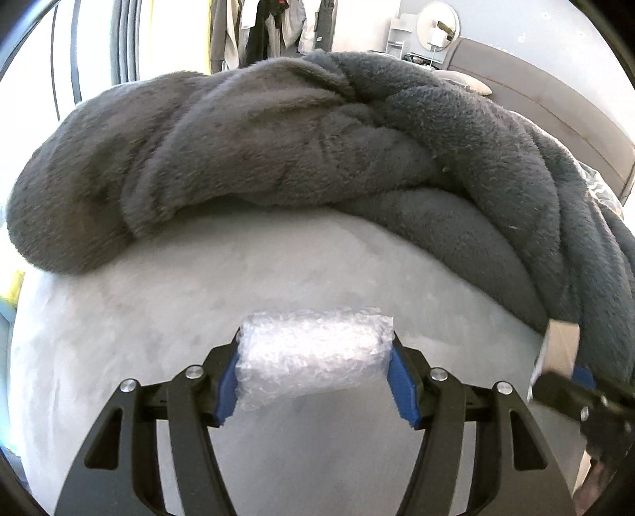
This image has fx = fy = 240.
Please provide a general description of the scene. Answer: The photo shows a bed with a light grey cover and a thick dark grey blanket bunched across it. In the foreground, a black gripper with blue pads is positioned at a bundle of clear bubble wrap. Hanging clothes, a round mirror and a padded headboard are visible in the background.
How far back from the lens is point [439, 359]? Report lengths in inches. Answer: 5.5 inches
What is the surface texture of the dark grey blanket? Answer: Soft and fluffy
How far away does the pale grey plush bed cover seen at [198, 298] sit from the point where this was shot? Report lengths in inches. Answer: 6.1 inches
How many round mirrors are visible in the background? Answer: There is one round mirror in the background.
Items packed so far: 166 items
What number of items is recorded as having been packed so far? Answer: 166 items
